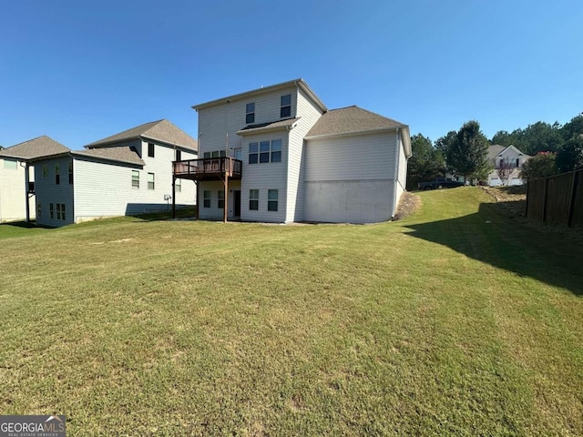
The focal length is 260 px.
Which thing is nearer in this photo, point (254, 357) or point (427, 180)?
point (254, 357)

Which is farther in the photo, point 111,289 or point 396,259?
point 396,259

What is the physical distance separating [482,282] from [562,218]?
27.0 ft

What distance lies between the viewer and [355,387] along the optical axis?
7.59 ft

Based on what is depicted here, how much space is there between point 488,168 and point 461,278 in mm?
37142

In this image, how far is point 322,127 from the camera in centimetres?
1705

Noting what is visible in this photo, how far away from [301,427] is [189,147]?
87.6ft

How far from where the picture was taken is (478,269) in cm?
512

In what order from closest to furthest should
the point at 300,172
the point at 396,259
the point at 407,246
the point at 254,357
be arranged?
the point at 254,357 < the point at 396,259 < the point at 407,246 < the point at 300,172

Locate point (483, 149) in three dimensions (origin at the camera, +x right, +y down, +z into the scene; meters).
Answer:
(24.02, -8.62, 31.98)

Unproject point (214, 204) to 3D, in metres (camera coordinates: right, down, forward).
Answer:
(-5.69, -1.04, 18.86)

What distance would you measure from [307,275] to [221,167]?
12.6m

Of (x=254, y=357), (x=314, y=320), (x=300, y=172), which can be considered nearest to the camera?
(x=254, y=357)

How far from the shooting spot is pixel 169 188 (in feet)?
80.2

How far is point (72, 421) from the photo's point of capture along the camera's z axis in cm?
195

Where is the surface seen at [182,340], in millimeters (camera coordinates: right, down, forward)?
(-1242, 1387, 2912)

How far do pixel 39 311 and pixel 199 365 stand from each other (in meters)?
2.62

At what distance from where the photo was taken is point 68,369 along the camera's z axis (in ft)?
8.05

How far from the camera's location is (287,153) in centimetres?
1505

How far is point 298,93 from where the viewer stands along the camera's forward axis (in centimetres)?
1584

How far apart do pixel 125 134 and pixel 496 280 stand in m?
29.0

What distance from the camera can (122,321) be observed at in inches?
128

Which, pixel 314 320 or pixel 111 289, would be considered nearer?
pixel 314 320
